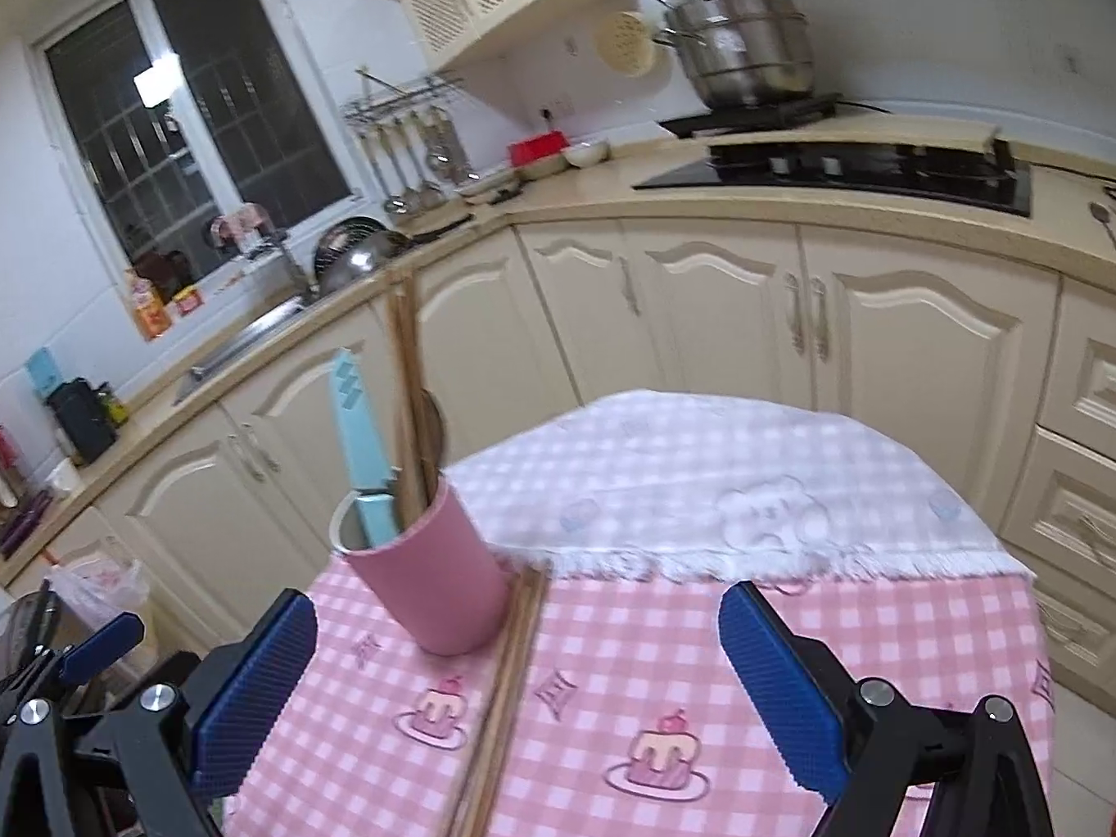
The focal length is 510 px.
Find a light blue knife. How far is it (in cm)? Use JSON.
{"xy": [359, 453], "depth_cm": 33.1}
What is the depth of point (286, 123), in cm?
137.3
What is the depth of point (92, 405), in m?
1.024
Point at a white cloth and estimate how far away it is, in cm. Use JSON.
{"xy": [720, 481], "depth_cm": 35.9}
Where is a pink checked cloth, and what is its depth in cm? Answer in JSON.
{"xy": [679, 679], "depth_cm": 25.6}
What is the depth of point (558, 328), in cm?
141.3
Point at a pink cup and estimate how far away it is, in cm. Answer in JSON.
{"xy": [432, 576], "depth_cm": 28.8}
